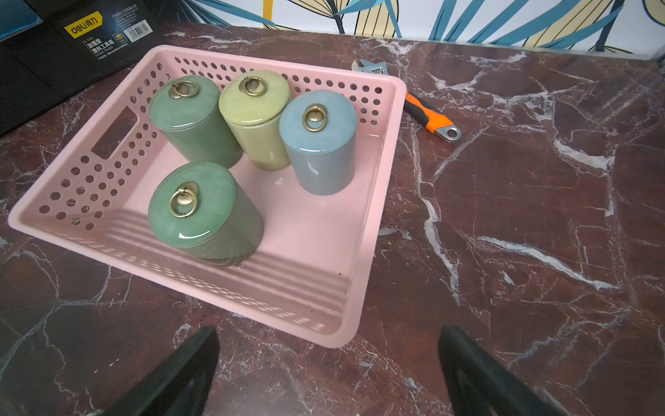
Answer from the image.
Input: How far is the blue canister from the closed-fingertip point along each camera axis (x right, y down, z forward)? Report x, y, z in millimetres, measured from the fingertips.
Output: (-7, -127, 129)
